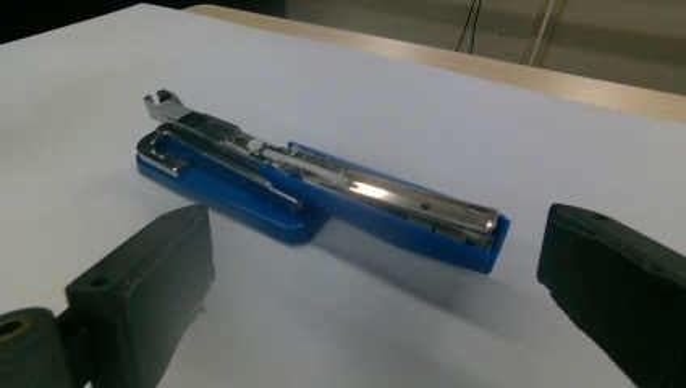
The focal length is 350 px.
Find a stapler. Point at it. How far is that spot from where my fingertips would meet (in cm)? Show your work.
Where the fingertips would meet: pixel (370, 213), depth: about 11.2 cm
Stapler: pixel (324, 194), depth: about 15.9 cm
Ahead = object depth - fingertip depth = 15.9 - 11.2 = 4.7 cm
Right of the fingertips: about -1.7 cm
Down from the fingertips: about -0.6 cm
Total distance = sqrt(ahead^2 + right^2 + down^2) = sqrt(4.7^2 + (-1.7)^2 + (-0.6)^2) = 5.0 cm
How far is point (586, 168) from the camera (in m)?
0.211
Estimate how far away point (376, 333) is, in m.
0.142
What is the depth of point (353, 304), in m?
0.152
